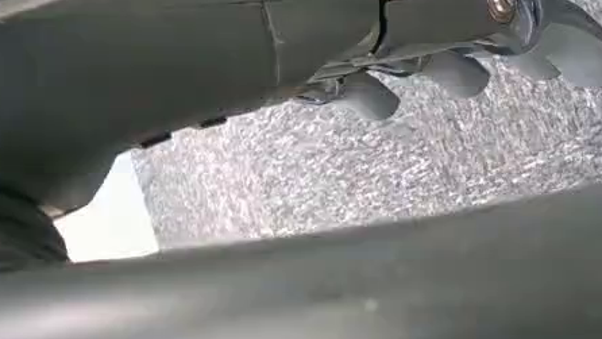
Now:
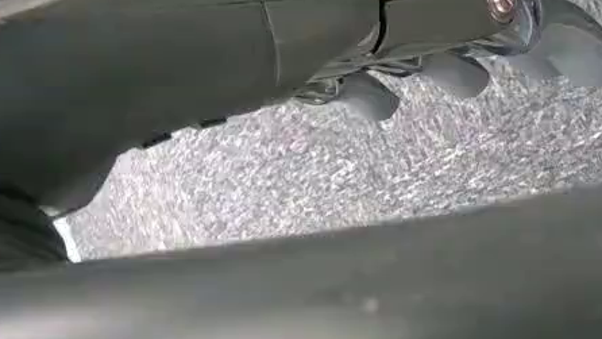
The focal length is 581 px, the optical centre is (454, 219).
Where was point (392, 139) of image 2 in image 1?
[469, 141]
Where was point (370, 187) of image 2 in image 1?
[443, 187]
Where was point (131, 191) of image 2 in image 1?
[202, 167]
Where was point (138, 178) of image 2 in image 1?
[210, 156]
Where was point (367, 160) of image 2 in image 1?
[442, 159]
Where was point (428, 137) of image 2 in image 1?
[508, 142]
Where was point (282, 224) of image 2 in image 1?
[349, 216]
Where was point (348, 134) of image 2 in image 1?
[424, 131]
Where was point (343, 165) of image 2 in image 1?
[416, 162]
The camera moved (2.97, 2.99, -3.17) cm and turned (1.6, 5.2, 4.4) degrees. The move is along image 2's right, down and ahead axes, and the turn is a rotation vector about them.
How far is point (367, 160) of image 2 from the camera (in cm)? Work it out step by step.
Same point in image 1: (442, 159)
Lens distortion: small
Corrected for the turn = (442, 159) rotated by (-1.6, -5.2, -4.4) degrees = (385, 178)
Disparity in x = 385 - 367 = 18 px
Pixels from centre = 385 - 454 = -69 px
Depth = (focal length * move right - pixels from centre * move ahead) / disparity = (581 * 2.97 - (-69) * (-3.17)) / 18 = (1725.57 - 218.73) / 18 = 1506.84 / 18 = 83.7 cm
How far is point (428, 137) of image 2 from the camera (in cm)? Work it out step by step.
Same point in image 1: (508, 142)
Lens distortion: small
Corrected for the turn = (508, 142) rotated by (-1.6, -5.2, -4.4) degrees = (450, 157)
Disparity in x = 450 - 428 = 22 px
Pixels from centre = 450 - 454 = -4 px
Depth = (focal length * move right - pixels from centre * move ahead) / disparity = (581 * 2.97 - (-4) * (-3.17)) / 22 = (1725.57 - 12.68) / 22 = 1712.89 / 22 = 77.9 cm
